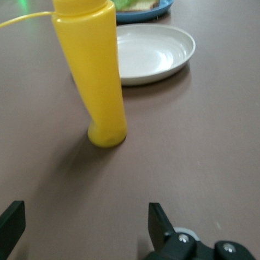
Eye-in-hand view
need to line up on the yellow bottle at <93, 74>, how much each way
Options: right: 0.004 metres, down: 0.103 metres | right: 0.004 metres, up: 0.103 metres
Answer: right: 0.004 metres, up: 0.103 metres
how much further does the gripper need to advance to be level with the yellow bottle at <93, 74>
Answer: 0.017 metres.
